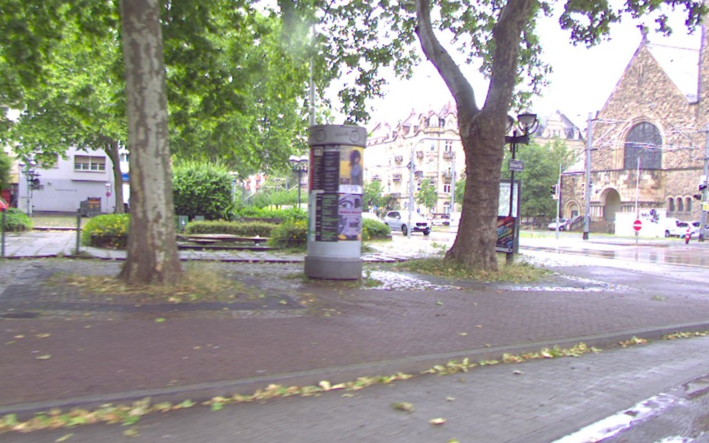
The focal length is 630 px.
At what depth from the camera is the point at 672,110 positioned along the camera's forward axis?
7161 centimetres

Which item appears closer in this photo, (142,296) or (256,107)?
(142,296)

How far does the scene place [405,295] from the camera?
1023cm

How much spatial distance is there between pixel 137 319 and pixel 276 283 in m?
4.04

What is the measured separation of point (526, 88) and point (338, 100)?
22.4 feet

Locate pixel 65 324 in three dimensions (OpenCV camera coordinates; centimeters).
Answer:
(-315, 108, 658)

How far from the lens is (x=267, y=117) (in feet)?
168

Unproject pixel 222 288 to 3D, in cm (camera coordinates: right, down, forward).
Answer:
(-199, 96, 935)

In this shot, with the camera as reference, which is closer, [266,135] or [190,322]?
[190,322]

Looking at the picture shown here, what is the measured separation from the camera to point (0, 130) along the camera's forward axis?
4814 centimetres

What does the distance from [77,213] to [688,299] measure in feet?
38.8

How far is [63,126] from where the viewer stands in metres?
46.4

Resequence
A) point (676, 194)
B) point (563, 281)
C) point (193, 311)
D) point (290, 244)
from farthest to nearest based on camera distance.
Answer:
1. point (676, 194)
2. point (290, 244)
3. point (563, 281)
4. point (193, 311)

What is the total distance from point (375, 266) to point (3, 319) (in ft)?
30.5

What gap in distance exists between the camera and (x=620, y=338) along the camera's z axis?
26.2 feet

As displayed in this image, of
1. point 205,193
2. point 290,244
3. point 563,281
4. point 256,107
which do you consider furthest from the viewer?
point 256,107

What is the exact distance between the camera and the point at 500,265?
15445mm

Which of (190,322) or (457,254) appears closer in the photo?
(190,322)

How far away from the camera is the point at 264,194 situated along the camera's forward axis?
45.2 meters

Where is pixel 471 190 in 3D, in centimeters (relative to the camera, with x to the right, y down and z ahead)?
(251, -66, 1440)

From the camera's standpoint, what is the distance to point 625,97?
77.1 metres

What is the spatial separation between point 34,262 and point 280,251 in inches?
256

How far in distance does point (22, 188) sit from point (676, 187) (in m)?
69.6
